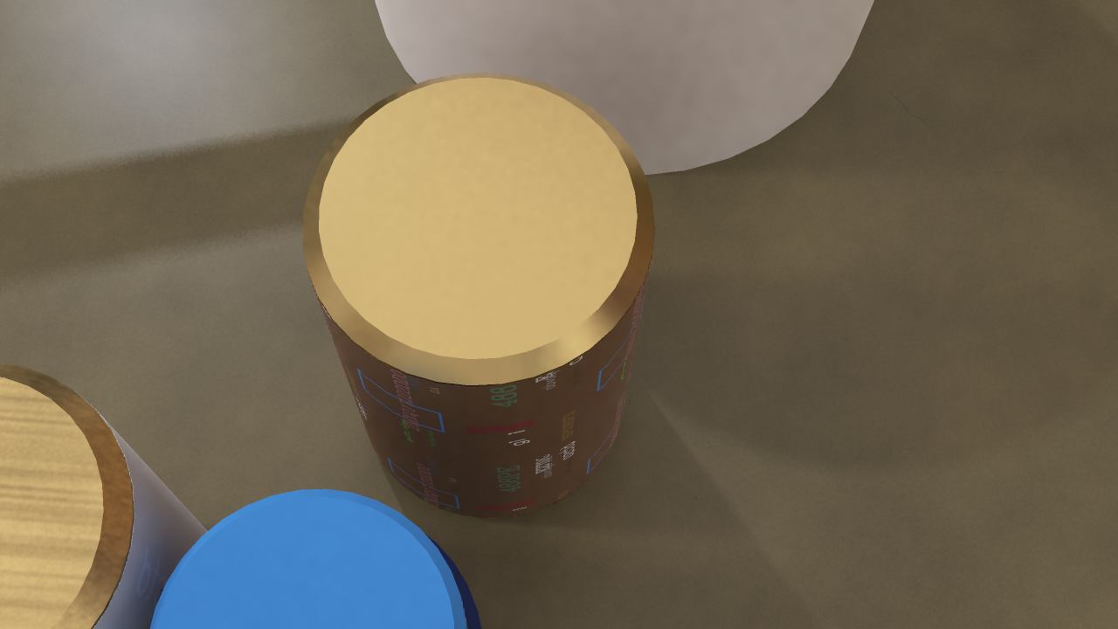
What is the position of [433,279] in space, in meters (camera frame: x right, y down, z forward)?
(-0.025, -0.007, 0.264)

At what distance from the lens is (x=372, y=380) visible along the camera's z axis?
0.914 feet

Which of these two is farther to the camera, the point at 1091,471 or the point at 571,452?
the point at 1091,471

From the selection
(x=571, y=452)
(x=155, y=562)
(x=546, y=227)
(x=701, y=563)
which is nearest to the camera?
(x=155, y=562)

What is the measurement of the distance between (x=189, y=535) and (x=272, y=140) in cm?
16.1

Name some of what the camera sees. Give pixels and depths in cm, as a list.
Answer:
- can [483,286]: 26.3 cm

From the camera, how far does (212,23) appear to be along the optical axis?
421 mm

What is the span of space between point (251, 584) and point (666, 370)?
0.169 m

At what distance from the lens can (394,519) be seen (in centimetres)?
23.8

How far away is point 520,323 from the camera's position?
0.854ft

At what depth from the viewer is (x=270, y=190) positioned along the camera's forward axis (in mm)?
396

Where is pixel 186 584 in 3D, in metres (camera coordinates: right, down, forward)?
(-0.067, 0.048, 0.233)

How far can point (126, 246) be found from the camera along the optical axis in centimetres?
38.8

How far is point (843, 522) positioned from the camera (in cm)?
35.8

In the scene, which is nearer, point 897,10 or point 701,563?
point 701,563

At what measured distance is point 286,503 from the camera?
0.784ft

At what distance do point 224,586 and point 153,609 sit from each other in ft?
0.091

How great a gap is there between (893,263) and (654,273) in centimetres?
7.2
